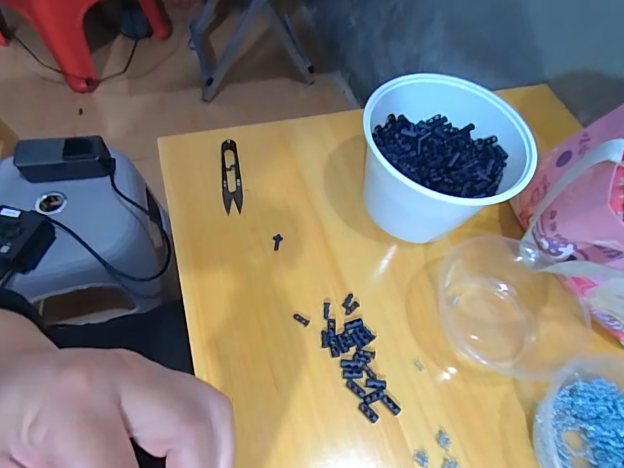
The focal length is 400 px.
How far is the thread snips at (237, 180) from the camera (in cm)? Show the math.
Opposite edges: (232, 140), (239, 213)
Real size: about 8.8 cm
Size in pixels = sqrt((239 - 232)^2 + (213 - 140)^2) = 73 px
Depth = focal length * real size / size in pixels = 400 * 8.8 / 73 = 48.2 cm
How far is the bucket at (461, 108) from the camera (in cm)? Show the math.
Opposite edges: (364, 161), (537, 161)
Real size: about 19.0 cm
Size in pixels = 537 - 364 = 173 px
Depth = focal length * real size / size in pixels = 400 * 19.0 / 173 = 43.9 cm
